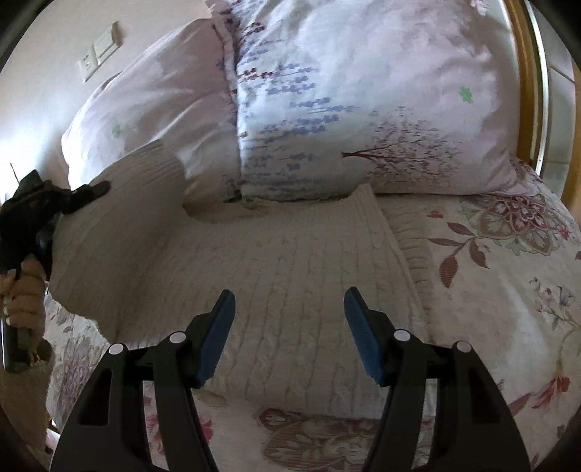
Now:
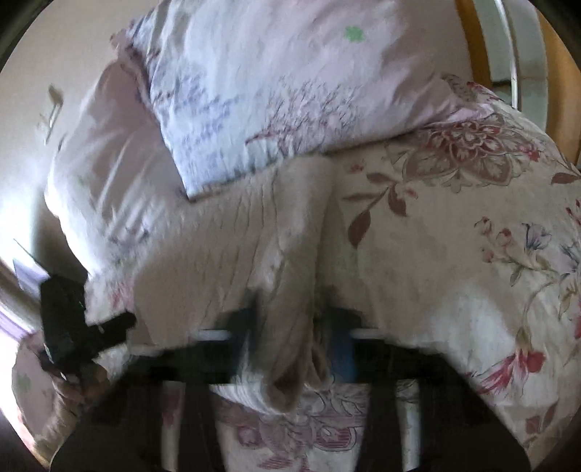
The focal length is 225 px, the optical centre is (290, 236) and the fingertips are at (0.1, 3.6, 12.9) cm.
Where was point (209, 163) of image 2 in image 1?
[290, 162]
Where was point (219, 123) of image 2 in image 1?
[321, 125]
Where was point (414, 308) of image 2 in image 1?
[496, 341]
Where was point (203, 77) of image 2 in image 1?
[314, 72]
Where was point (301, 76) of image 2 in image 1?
[418, 114]
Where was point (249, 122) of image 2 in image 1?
[355, 136]
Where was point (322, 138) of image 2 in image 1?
[417, 178]
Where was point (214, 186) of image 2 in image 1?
[286, 190]
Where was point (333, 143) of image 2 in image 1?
[424, 185]
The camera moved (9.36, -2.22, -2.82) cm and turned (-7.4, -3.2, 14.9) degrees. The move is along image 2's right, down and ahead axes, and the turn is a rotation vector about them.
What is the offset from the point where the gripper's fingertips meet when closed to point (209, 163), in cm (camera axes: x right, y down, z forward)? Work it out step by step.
In image 1: (290, 162)
Lens distortion: too large to triangulate
Depth by eye ≈ 26.9 cm
Right of the camera ≈ -10.5 cm
Down from the camera ≈ -9.4 cm
Offset = (right, down, depth) - fingertips = (-10.5, -9.4, 26.9) - (0.1, 3.6, 12.9) = (-10.6, -13.0, 14.0) cm
Between the fingers? no
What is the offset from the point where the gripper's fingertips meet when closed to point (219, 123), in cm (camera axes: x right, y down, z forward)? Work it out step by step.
In image 1: (321, 125)
Lens distortion: too large to triangulate
Depth by eye ≈ 23.4 cm
Right of the camera ≈ -8.3 cm
Down from the camera ≈ -13.3 cm
Offset = (right, down, depth) - fingertips = (-8.3, -13.3, 23.4) - (0.1, 3.6, 12.9) = (-8.4, -16.9, 10.5) cm
Between the fingers? no
